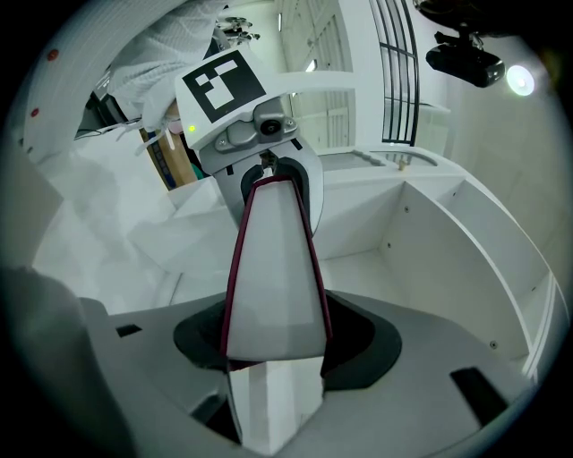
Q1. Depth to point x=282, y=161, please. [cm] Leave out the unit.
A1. 12.8

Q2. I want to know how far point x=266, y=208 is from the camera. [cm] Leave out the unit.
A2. 12.5

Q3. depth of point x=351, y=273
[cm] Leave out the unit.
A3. 35.5

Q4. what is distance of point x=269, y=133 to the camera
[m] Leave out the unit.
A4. 0.104

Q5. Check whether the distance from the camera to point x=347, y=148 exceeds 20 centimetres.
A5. Yes

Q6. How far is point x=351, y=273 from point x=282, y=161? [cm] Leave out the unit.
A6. 35.7

